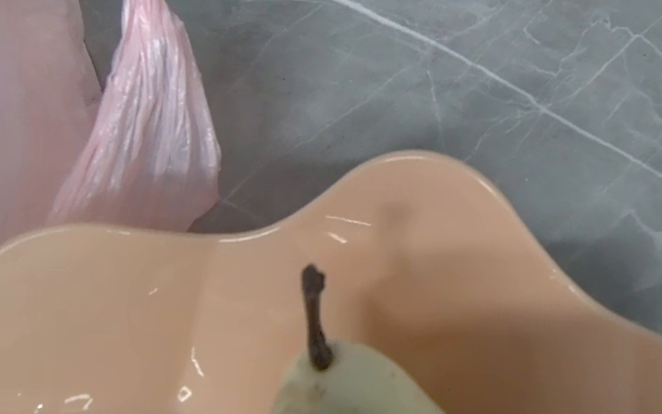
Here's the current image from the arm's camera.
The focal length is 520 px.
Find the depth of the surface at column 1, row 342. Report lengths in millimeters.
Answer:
The surface at column 1, row 342 sits about 131 mm away.
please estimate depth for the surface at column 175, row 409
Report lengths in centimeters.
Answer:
15.7 cm from the camera.
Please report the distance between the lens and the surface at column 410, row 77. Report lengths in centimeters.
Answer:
Its depth is about 20.0 cm.
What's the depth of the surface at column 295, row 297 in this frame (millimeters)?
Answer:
I'd estimate 140 mm.
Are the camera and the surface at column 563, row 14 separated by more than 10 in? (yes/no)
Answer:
No.
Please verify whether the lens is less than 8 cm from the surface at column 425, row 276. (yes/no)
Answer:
No.
